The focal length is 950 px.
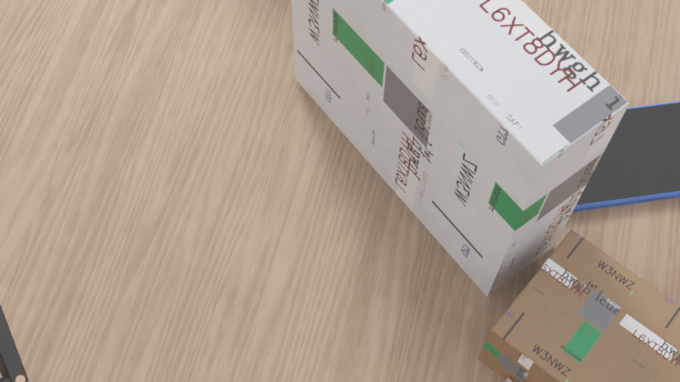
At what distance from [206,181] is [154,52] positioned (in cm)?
11.8

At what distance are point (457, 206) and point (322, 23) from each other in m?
0.14

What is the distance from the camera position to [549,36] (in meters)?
0.50

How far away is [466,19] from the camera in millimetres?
506

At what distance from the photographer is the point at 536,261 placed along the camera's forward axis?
0.64 m

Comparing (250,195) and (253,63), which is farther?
(253,63)

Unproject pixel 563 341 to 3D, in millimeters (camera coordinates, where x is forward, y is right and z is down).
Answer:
(556, 130, 88)

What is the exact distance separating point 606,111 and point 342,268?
22.6 cm

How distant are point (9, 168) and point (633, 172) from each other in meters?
0.44

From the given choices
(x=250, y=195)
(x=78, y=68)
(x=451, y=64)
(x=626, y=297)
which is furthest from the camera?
(x=78, y=68)

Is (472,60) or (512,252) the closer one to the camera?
(472,60)

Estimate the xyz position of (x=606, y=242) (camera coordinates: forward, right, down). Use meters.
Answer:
(0.650, 0.182, 0.035)

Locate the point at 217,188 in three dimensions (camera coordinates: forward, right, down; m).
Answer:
(0.666, -0.086, -0.002)

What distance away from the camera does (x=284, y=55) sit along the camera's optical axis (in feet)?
2.35

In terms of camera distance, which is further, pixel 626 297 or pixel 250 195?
pixel 250 195

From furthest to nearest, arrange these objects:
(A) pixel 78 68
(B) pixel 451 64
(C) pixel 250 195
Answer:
(A) pixel 78 68 > (C) pixel 250 195 > (B) pixel 451 64

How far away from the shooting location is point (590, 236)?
0.65 metres

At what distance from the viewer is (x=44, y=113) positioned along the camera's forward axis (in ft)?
2.27

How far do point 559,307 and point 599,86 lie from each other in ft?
0.48

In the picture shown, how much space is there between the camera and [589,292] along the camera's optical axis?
570mm

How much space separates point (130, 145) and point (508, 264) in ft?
0.92

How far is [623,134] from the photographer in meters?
0.68

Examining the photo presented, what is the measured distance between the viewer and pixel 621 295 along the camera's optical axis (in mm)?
569
